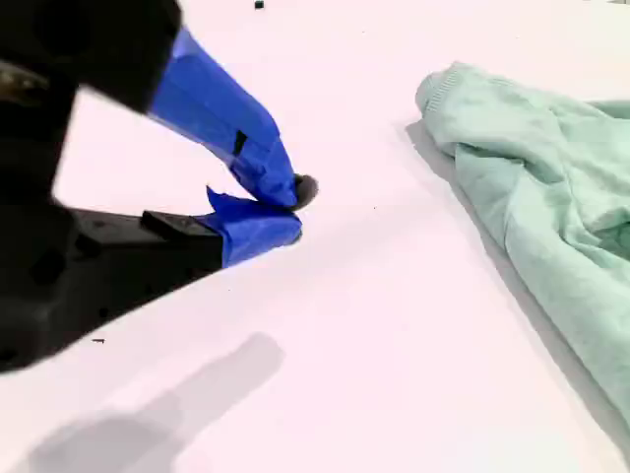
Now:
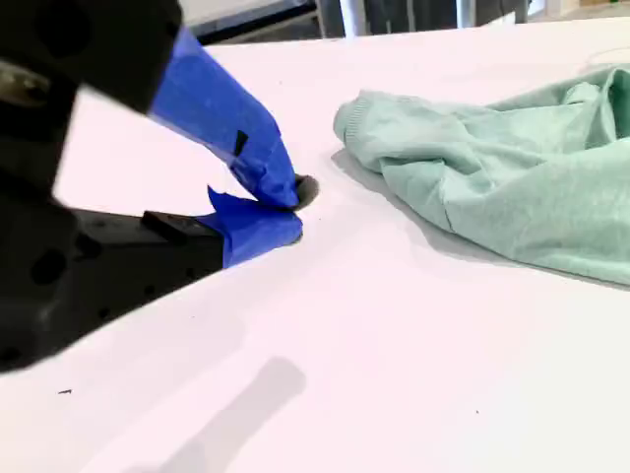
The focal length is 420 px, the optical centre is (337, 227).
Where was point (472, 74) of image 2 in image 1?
[585, 55]
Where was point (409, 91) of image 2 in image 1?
[508, 64]
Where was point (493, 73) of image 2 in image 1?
[610, 58]
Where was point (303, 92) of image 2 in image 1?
[390, 45]
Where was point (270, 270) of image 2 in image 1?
[315, 245]
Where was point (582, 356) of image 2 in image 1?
out of view
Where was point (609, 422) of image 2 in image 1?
out of view
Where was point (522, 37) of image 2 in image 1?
out of view
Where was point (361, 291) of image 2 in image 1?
[402, 290]
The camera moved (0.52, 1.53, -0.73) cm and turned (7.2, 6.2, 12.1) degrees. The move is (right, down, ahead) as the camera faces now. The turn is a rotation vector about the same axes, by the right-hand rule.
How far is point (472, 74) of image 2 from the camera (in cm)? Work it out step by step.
In image 1: (585, 55)
Lens distortion: too large to triangulate
Depth ≈ 43.4 cm
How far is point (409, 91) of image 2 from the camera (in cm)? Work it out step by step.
In image 1: (508, 64)
Lens distortion: too large to triangulate
Depth ≈ 42.5 cm
